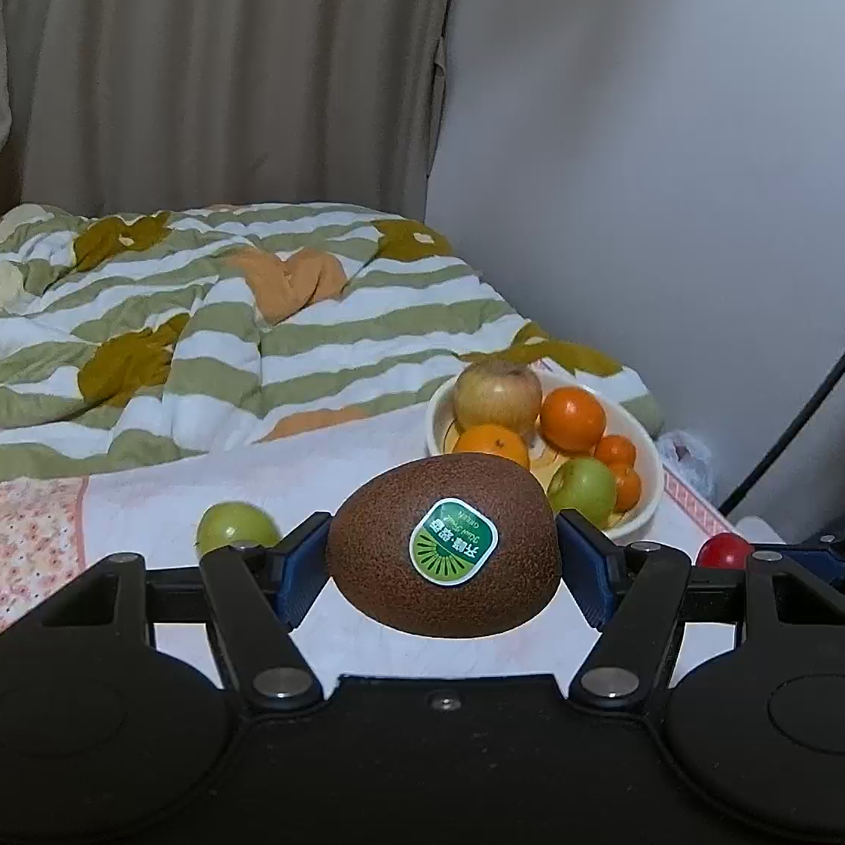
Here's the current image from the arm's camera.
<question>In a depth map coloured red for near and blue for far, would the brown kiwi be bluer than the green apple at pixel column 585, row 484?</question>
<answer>no</answer>
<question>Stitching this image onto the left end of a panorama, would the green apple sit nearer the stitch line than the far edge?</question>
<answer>yes</answer>
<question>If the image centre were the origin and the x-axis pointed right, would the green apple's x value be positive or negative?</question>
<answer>positive</answer>
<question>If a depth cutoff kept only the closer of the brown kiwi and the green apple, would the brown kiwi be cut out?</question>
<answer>no</answer>
